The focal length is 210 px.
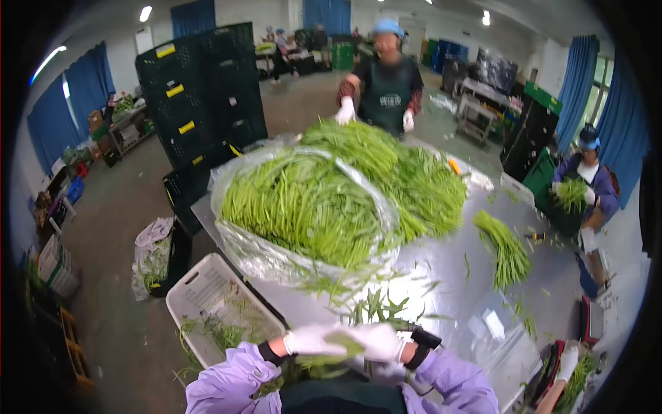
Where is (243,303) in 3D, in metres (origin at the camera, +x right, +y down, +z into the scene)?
(-0.527, 0.578, 1.065)

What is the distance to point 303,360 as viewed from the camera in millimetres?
378

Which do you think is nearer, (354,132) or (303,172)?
(303,172)

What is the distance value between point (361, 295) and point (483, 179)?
3.258 ft

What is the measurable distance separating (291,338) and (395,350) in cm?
20.4

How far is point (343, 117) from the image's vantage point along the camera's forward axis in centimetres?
103.9

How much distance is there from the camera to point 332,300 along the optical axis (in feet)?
2.098

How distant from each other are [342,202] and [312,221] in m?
0.119

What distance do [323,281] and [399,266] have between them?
0.282 metres

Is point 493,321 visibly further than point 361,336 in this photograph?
Yes

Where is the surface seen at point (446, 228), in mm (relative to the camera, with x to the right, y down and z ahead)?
(480, 104, 809)

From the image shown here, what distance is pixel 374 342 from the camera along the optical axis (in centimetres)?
35.1

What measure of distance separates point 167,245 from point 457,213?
6.355ft

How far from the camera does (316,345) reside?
1.145ft

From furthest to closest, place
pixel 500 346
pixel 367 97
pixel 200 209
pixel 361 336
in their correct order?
pixel 367 97 > pixel 200 209 > pixel 500 346 > pixel 361 336

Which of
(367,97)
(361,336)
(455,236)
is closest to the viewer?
(361,336)

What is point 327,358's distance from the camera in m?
0.356

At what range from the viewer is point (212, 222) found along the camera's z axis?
0.822m

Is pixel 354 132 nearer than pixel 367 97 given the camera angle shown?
Yes

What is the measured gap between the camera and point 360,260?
28.11 inches

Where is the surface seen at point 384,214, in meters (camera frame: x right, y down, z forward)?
(0.188, 0.038, 0.778)

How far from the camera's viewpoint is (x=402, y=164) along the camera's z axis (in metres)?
0.926

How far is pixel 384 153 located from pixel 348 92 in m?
0.490
